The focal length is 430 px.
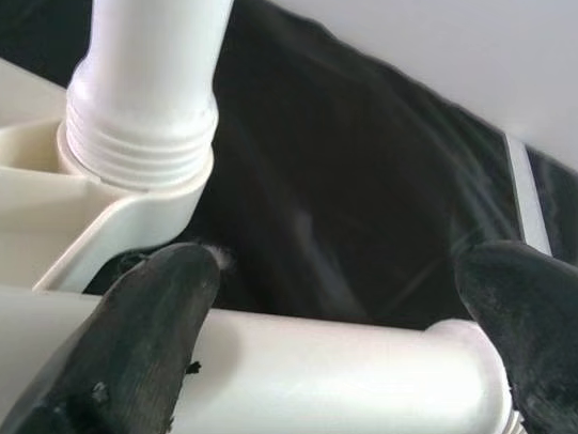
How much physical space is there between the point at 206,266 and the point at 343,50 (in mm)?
338

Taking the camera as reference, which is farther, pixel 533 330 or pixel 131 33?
pixel 131 33

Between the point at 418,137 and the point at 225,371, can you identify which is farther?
the point at 418,137

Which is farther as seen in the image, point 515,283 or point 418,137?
point 418,137

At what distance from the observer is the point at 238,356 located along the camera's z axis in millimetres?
108

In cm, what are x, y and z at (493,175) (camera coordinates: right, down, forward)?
(18.3, -3.7, 37.7)

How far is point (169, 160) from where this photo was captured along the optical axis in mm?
163

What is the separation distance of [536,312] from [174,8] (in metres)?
0.118

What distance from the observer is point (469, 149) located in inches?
15.09

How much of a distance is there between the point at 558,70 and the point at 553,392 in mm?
390

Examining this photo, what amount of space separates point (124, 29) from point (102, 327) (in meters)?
0.096

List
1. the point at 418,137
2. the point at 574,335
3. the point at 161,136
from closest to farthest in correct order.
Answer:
the point at 574,335 → the point at 161,136 → the point at 418,137

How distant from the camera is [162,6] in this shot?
0.399ft

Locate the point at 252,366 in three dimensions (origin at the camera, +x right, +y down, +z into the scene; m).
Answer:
(-0.009, 0.038, 0.110)

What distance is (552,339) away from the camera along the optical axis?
2.66 inches

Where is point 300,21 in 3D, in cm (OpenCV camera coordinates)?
(1.1, -17.6, 38.9)

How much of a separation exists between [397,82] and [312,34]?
0.088m

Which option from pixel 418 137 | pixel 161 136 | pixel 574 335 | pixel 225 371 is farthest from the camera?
pixel 418 137

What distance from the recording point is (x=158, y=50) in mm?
133

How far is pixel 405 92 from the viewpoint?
38.8 cm

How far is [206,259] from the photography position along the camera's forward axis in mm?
97

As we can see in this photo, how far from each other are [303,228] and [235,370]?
142 mm

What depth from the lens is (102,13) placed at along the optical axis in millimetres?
129
